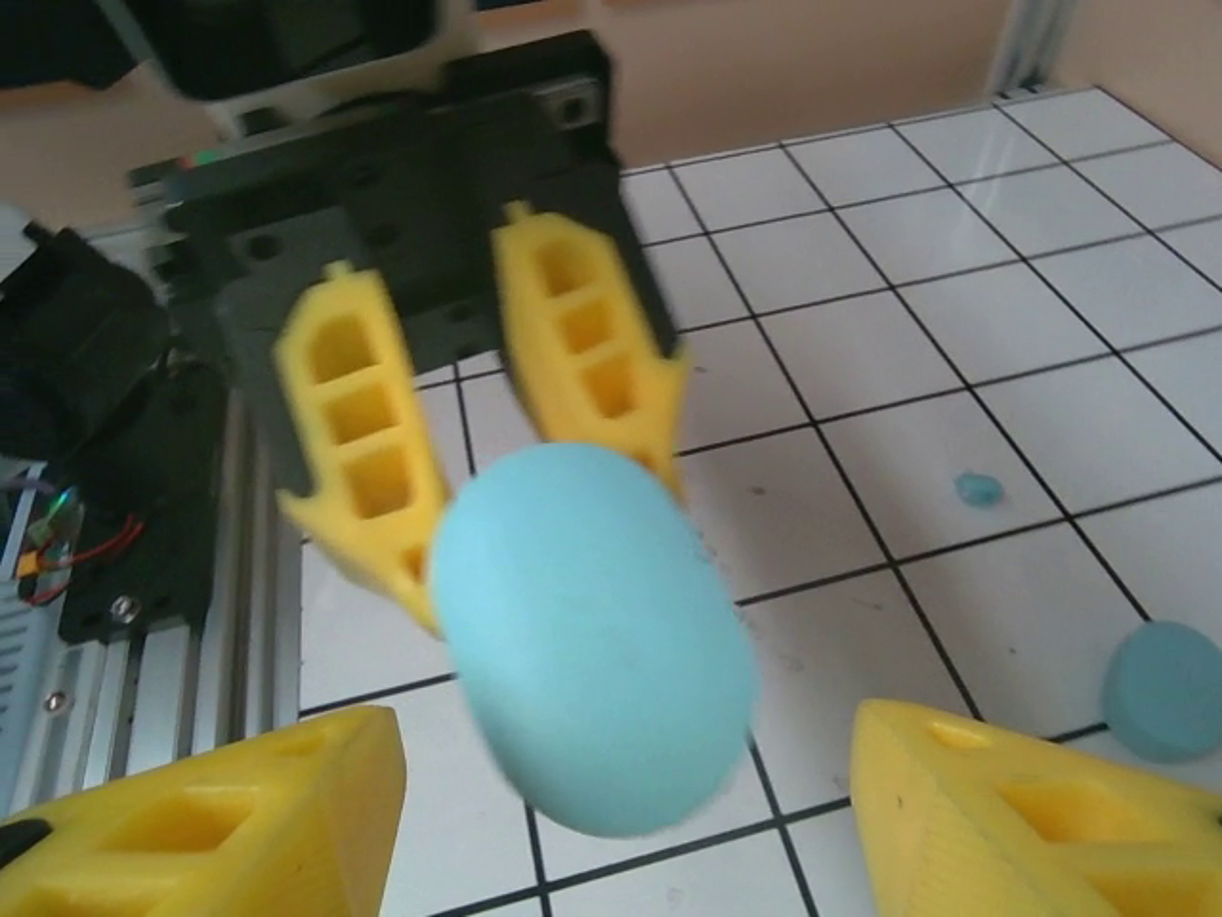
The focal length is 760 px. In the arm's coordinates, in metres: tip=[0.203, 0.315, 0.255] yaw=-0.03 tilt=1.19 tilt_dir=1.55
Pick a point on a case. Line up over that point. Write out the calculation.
Case: at (1165, 694)
Where the gripper would land: (627, 746)
Gap right in the picture ≈ 0.219 m
Gap up in the picture ≈ 0.097 m
Picture right, in the arm's axes = (cos(yaw), sin(yaw)) = (cos(-0.03), sin(-0.03)) = (1.000, -0.030)
Picture up, in the arm's axes = (-sin(yaw), cos(yaw)) = (0.030, 1.000)
Move = gap right · picture right + gap up · picture up = 0.219 · (1.000, -0.030) + 0.097 · (0.030, 1.000) = (0.222, 0.090) m
Goal = tip + move = (0.203, 0.315) + (0.222, 0.090) = (0.425, 0.405) m
Length of the move = √(0.222² + 0.090²) = 0.240 m
Lined up before moving (within 0.02 m)? 0.240 ≥ 0.02, so no
